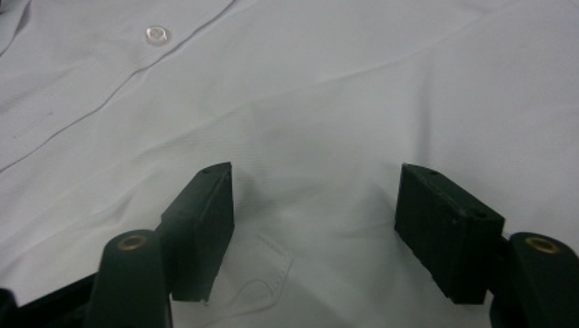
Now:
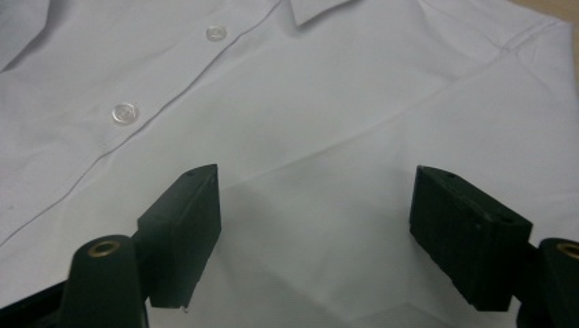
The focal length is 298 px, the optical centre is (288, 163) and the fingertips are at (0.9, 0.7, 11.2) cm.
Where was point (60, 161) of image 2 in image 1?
[94, 76]
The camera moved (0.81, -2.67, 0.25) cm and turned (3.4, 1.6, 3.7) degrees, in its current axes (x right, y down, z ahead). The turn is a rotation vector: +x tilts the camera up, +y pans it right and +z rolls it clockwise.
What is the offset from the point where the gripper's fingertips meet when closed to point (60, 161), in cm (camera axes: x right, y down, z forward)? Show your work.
Match in image 1: (94, 76)
Lens distortion: small
Corrected for the turn = (94, 76) rotated by (-3.4, -1.6, -3.7) degrees = (80, 106)
Disparity in y = 106 − 161 = -55 px
Pixels from centre = 106 − 163 = -57 px
Depth = (focal length × move down − pixels from centre × move ahead) ÷ disparity = (298 × (-2.67) − (-57) × 0.25) ÷ (-55) = (-795.66 − (-14.25)) ÷ (-55) = -781.41 ÷ (-55) = 14.2 cm
Right of the camera = (x − centre x) × depth ÷ focal length = (60 − 288) × 14.2 ÷ 298 = -10.9 cm
Down from the camera = (y − centre y) × depth ÷ focal length = (161 − 163) × 14.2 ÷ 298 = -0.1 cm
Offset = (right, down, depth) − fingertips = (-10.9, -0.1, 14.2) − (0.9, 0.7, 11.2) = (-11.8, -0.8, 3.0) cm
Would the fingertips close on that exact spot? no
